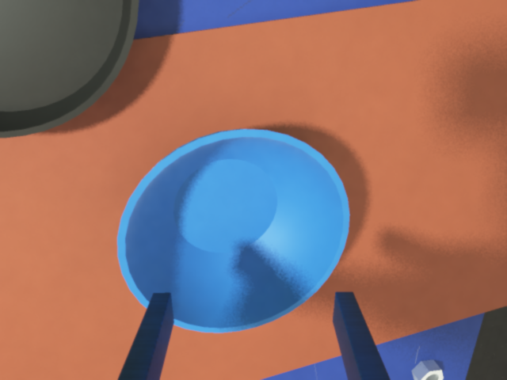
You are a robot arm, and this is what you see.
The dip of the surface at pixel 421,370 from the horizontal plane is 90°.
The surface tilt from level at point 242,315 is 74°.
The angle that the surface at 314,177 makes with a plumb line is 26°.
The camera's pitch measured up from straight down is 29°.
